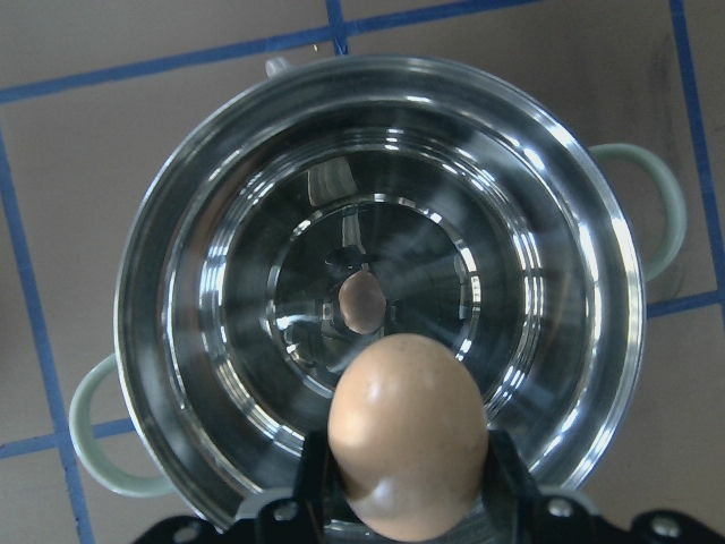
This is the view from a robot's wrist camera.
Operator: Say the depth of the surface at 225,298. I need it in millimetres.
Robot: 296 millimetres.
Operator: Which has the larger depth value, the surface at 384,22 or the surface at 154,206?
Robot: The surface at 384,22.
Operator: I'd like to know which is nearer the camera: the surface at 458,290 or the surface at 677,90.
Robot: The surface at 458,290.
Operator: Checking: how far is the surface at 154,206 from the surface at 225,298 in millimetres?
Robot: 88 millimetres.
